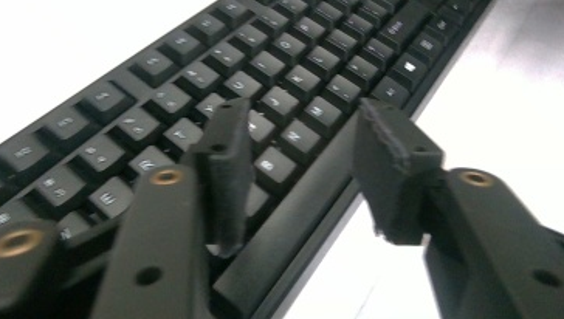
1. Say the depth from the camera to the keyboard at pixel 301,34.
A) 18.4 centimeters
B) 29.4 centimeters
A
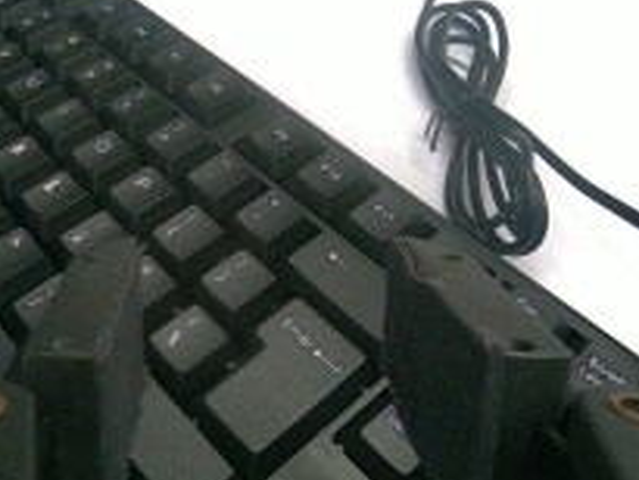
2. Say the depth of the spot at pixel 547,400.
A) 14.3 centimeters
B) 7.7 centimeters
B
